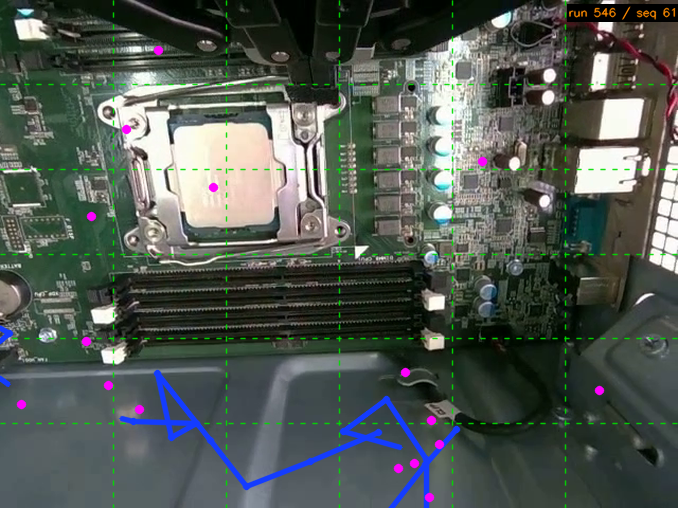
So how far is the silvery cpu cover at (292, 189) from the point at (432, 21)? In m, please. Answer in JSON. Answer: {"result_m": 0.097}
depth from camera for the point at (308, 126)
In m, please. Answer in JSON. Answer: {"result_m": 0.172}
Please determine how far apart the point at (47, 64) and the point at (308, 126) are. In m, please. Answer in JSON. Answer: {"result_m": 0.103}
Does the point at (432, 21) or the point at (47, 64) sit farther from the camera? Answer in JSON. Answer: {"result": "point at (47, 64)"}
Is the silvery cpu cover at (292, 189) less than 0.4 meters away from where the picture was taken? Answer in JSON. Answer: {"result": true}
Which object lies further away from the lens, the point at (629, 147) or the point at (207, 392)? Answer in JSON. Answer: {"result": "point at (207, 392)"}
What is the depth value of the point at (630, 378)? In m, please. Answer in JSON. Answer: {"result_m": 0.135}
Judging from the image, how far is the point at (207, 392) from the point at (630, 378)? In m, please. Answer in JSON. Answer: {"result_m": 0.165}
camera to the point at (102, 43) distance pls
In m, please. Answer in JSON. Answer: {"result_m": 0.162}
